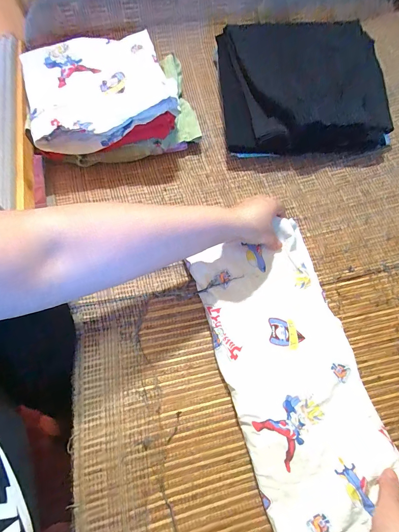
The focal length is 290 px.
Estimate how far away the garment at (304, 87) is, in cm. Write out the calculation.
Endpoints: (220, 87), (386, 87)
Real span ~ 28.3 cm
Span in the image = 386 - 220 = 166 px
Depth = focal length * real span / span in the image = 290 * 28.3 / 166 = 49.4 cm
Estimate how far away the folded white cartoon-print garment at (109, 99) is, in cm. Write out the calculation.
Endpoints: (29, 112), (177, 87)
Real span ~ 22.1 cm
Span in the image = sqrt((177 - 29)**2 + (112 - 87)**2) = 150 px
Depth = focal length * real span / span in the image = 290 * 22.1 / 150 = 42.7 cm
